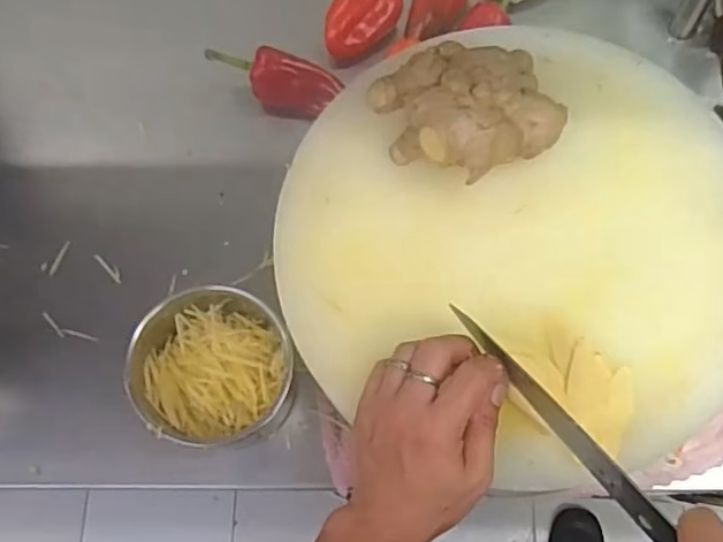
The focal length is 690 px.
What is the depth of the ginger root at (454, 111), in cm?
49.2
